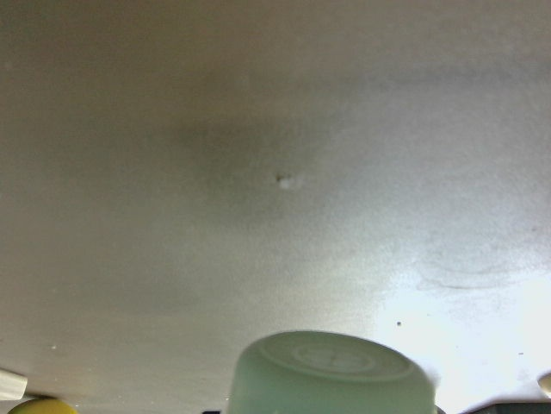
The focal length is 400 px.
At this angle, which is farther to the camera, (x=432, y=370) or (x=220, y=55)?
(x=432, y=370)

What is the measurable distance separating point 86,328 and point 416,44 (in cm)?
21.0

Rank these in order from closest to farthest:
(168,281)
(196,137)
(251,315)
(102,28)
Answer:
1. (102,28)
2. (196,137)
3. (168,281)
4. (251,315)

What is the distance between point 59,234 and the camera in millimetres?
128

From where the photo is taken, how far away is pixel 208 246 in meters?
0.135

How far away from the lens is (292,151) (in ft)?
0.314

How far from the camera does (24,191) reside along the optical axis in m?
0.108

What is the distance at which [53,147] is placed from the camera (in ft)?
0.308

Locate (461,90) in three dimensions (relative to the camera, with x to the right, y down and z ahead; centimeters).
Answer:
(3.7, -2.3, 8.1)

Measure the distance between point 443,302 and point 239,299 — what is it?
9.4 cm

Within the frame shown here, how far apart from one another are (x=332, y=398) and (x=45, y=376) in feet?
0.922

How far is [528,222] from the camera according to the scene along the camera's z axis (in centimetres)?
12.5

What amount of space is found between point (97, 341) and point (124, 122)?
0.623 feet

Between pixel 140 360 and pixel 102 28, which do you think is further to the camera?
pixel 140 360

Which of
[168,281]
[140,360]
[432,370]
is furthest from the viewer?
[432,370]

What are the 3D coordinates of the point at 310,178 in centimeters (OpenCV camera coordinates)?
(0.9, -0.7, 10.4)

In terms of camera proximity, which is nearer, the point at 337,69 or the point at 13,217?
the point at 337,69

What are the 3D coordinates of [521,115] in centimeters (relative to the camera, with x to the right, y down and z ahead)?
(5.3, -2.0, 8.7)

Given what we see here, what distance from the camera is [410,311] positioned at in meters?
0.194

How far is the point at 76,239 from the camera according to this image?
0.428ft

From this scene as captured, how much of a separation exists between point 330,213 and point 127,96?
0.212ft

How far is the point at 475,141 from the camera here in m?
0.093

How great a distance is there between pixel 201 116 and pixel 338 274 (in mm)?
94
